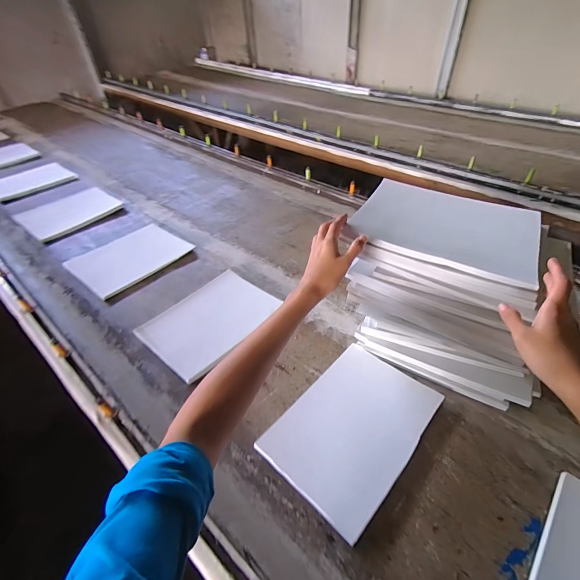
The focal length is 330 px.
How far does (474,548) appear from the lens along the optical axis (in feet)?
1.314

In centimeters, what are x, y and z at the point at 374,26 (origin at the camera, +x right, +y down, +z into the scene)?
(56.1, -172.7, 225.6)

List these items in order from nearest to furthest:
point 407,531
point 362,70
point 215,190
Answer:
point 407,531 < point 215,190 < point 362,70

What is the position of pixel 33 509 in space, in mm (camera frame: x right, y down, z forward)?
(-940, 811, 1179)

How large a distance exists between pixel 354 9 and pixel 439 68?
2.447 ft

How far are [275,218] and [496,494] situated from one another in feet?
2.852

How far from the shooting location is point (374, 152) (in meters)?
1.352

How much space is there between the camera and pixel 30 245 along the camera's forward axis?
101.6 cm

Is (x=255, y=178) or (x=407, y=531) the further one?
(x=255, y=178)

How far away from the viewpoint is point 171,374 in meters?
0.639

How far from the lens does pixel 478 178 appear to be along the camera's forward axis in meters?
1.155

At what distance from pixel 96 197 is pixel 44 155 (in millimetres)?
694

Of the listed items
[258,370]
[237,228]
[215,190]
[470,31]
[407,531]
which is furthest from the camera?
[470,31]

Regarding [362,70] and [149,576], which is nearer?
[149,576]

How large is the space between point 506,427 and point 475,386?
0.080 metres

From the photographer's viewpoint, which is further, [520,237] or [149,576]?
[520,237]

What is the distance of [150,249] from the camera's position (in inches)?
36.66

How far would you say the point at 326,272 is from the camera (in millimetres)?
426

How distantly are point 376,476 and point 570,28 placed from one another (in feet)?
7.696

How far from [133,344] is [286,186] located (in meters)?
0.776

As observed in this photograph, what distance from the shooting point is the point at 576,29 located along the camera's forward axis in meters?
1.651

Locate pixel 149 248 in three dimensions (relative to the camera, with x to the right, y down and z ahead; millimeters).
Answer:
(-392, -113, 940)

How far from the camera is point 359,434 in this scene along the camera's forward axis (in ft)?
1.716
